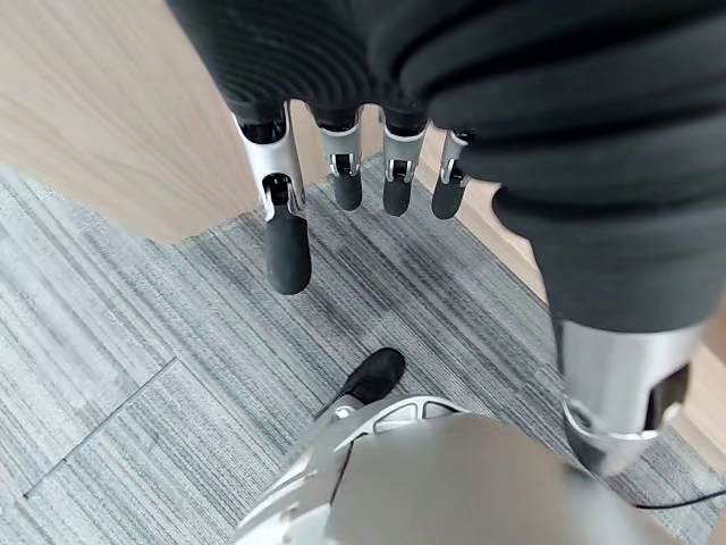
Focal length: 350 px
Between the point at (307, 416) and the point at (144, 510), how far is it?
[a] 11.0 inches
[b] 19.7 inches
a
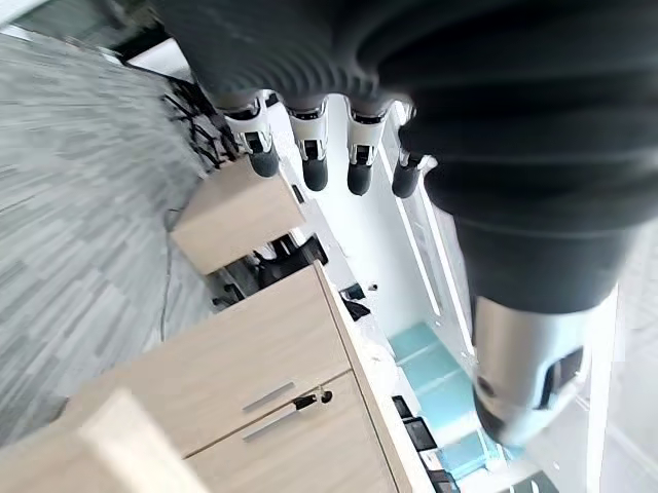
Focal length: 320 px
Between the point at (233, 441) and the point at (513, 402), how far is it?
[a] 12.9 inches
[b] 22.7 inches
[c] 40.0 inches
b
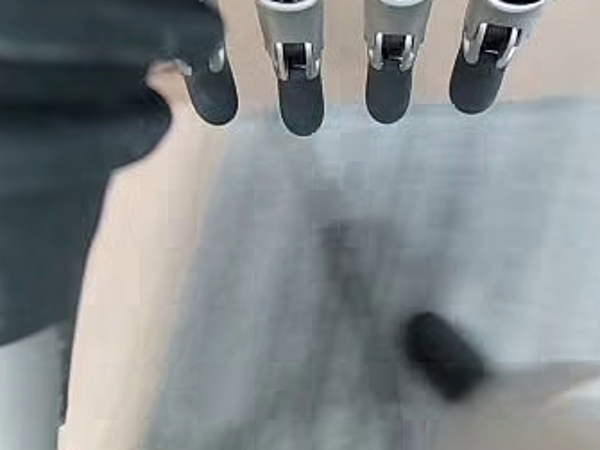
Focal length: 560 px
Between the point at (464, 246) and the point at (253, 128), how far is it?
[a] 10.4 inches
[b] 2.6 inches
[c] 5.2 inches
a
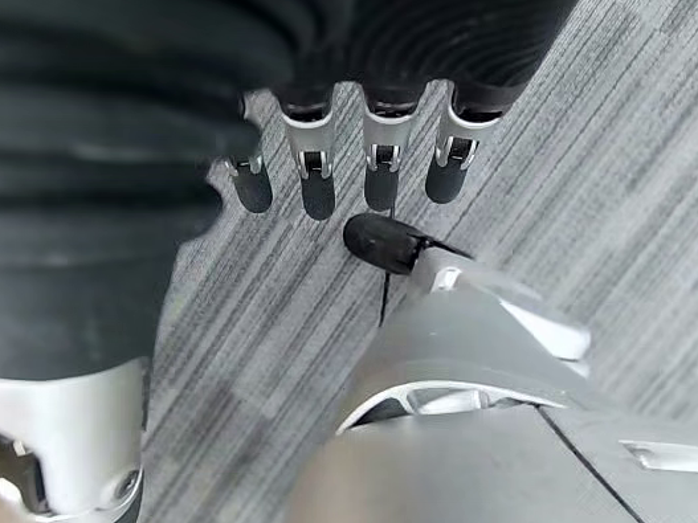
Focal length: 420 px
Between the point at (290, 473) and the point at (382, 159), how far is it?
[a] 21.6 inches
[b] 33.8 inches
a
